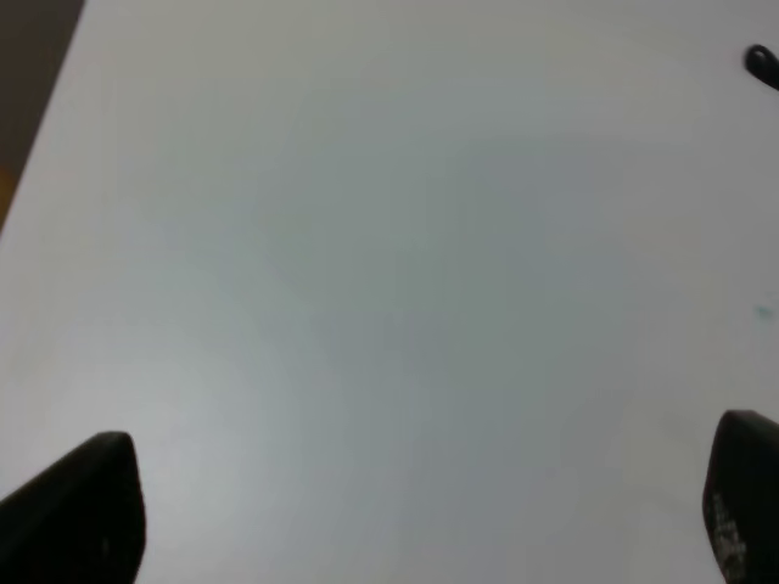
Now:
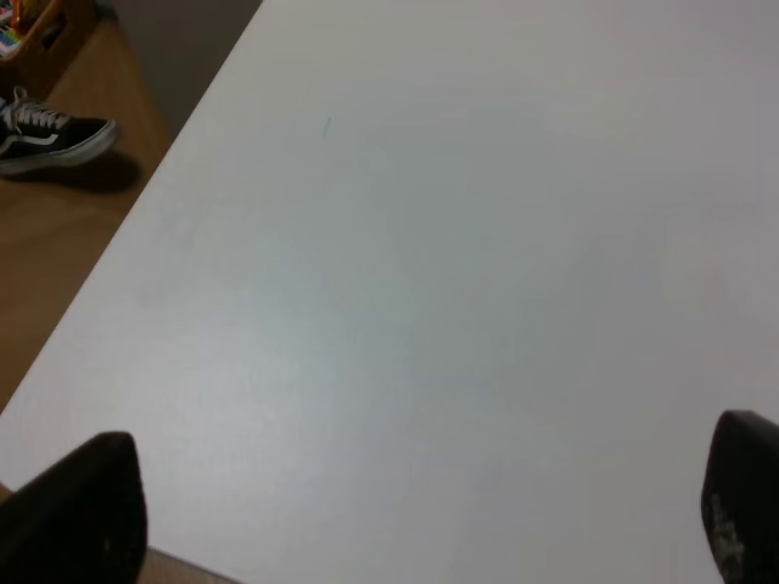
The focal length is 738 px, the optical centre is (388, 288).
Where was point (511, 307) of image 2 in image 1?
[392, 301]
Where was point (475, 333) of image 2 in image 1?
[362, 336]
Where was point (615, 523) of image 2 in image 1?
[530, 488]
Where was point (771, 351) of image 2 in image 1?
[639, 288]
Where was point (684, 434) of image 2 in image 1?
[577, 387]
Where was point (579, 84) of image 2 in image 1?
[413, 68]
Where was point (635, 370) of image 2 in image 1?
[520, 336]
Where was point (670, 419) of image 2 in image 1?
[561, 375]
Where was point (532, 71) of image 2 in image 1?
[365, 63]
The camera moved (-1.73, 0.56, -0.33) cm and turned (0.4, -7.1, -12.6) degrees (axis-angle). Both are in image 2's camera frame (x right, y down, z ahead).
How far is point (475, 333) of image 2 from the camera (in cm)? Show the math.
Same point in image 1: (362, 336)
Lens distortion: small
With the camera's turn undone = (362, 336) rotated by (-0.4, 7.1, 12.6) degrees = (442, 344)
Parallax in x = 442 - 475 = -33 px
Pixels from centre = 442 - 388 = 54 px
Depth = (focal length * move right - pixels from centre * move ahead) / parallax = (738 * (-1.73) - 54 * (-0.33)) / (-33) = (-1276.74 - (-17.82)) / (-33) = -1258.92 / (-33) = 38.1 cm
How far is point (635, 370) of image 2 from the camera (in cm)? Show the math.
Same point in image 1: (520, 336)
Lens distortion: small
With the camera's turn undone = (520, 336) rotated by (-0.4, 7.1, 12.6) degrees = (602, 381)
Parallax in x = 602 - 635 = -33 px
Pixels from centre = 602 - 388 = 214 px
Depth = (focal length * move right - pixels from centre * move ahead) / parallax = (738 * (-1.73) - 214 * (-0.33)) / (-33) = (-1276.74 - (-70.62)) / (-33) = -1206.12 / (-33) = 36.5 cm
